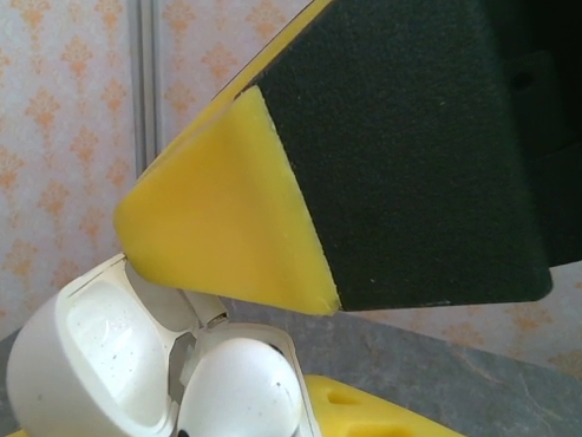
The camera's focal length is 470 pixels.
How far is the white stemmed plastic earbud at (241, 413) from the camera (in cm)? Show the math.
Actual size ≈ 1.6 cm
Endpoints: (181, 400), (297, 426)
Size in pixels = √((297 - 181)² + (426 - 400)²) = 119 px
Distance = focal length × actual size / size in pixels = 470 × 1.6 / 119 = 6.3 cm
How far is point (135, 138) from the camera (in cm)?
79.2
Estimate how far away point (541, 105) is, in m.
0.064
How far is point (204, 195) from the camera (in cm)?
7.0
